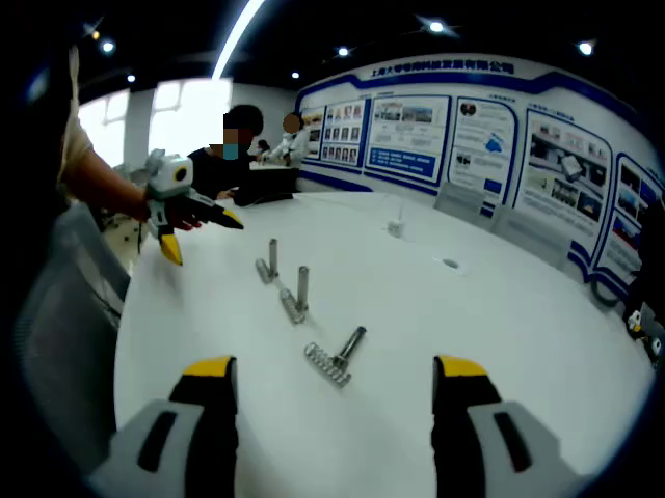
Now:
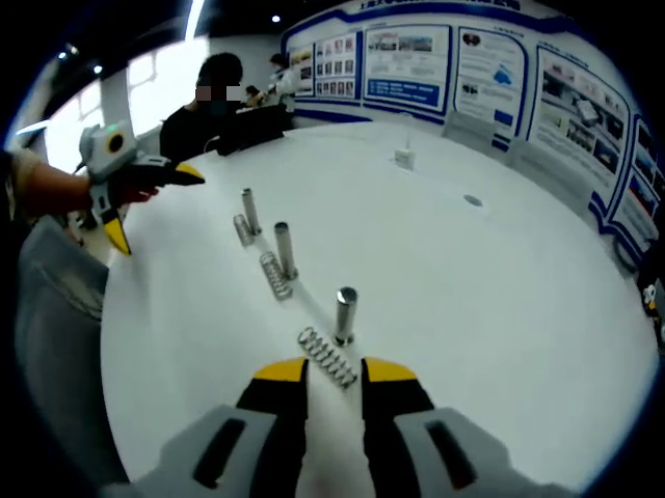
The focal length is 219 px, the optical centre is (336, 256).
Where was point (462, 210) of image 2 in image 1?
[443, 272]
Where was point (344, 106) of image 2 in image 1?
[346, 173]
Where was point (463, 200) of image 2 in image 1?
[443, 264]
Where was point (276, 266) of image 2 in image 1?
[292, 300]
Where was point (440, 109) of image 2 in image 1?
[434, 180]
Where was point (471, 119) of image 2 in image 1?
[462, 190]
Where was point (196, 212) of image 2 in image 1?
[219, 250]
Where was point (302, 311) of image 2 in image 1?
[312, 333]
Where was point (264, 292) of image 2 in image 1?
[281, 318]
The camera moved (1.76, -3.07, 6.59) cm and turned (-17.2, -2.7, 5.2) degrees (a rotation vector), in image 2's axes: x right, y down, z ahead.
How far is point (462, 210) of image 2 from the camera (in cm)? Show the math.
Same point in image 1: (443, 272)
Lens distortion: too large to triangulate
Depth by eye ~ 31.2 cm
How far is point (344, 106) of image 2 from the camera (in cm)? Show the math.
Same point in image 1: (346, 173)
Lens distortion: too large to triangulate
Depth by eye ~ 266.2 cm
